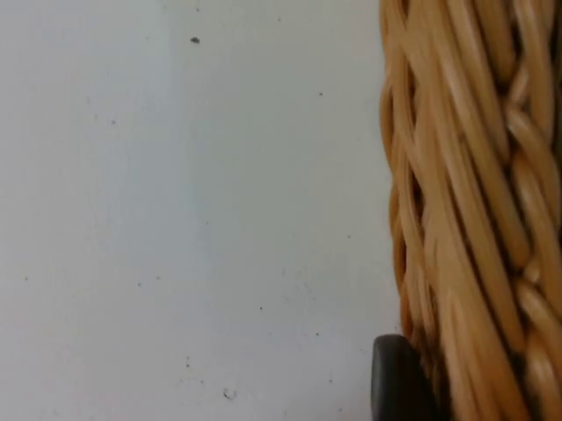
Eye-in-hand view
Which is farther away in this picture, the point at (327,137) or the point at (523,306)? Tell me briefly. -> The point at (327,137) is farther.
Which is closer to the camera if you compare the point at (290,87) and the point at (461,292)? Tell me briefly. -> The point at (461,292), by the look of it.
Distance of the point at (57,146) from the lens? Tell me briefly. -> Looks like 118 millimetres.
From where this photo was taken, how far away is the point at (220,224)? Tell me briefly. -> Around 125 millimetres.
